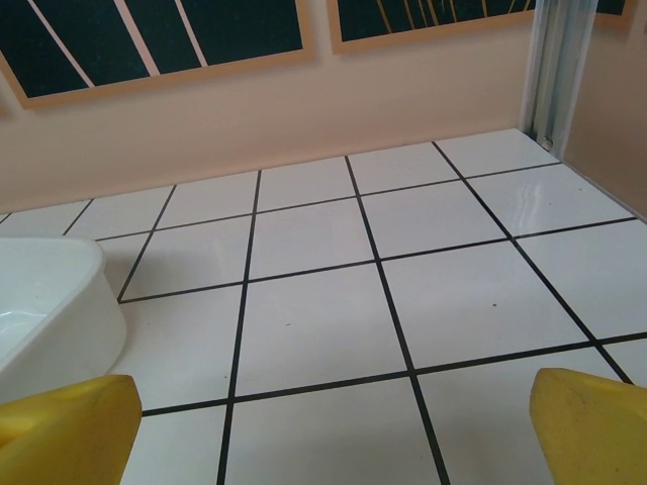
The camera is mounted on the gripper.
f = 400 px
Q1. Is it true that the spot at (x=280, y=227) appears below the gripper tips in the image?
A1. no

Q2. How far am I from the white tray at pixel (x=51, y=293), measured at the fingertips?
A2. 277 mm

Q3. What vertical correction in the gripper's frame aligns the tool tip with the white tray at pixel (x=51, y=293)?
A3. down by 86 mm

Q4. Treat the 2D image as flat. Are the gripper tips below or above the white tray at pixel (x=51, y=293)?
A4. below

